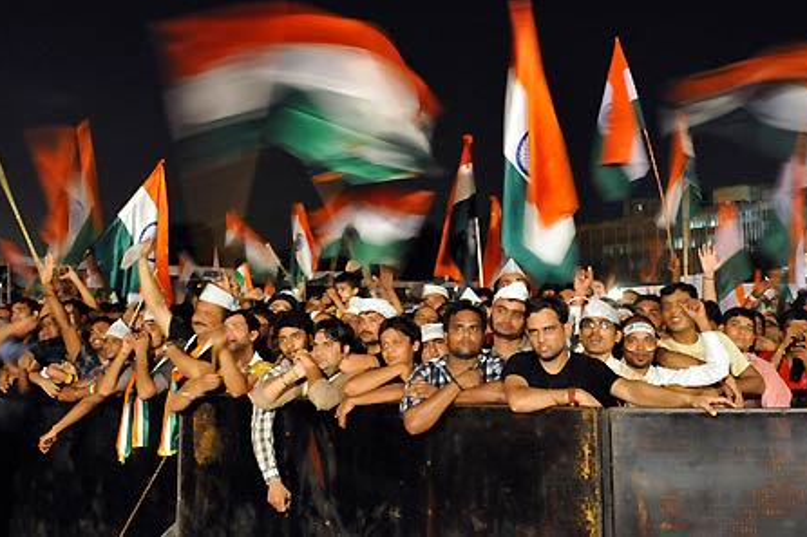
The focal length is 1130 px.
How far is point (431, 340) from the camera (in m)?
7.496
